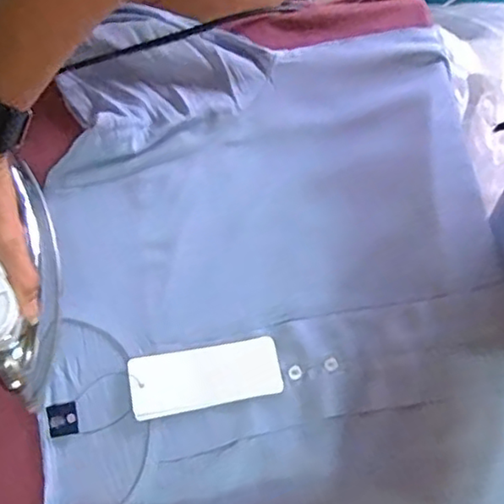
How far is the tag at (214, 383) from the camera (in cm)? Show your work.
Opposite edges: (130, 390), (279, 365)
True size ≈ 12.2 cm
Size in the image = √((279 - 130)² + (390 - 365)²) = 151 px
Focal length ≈ 620 px
Depth = focal length · true size / size in the image = 620 · 12.2 / 151 = 50.1 cm
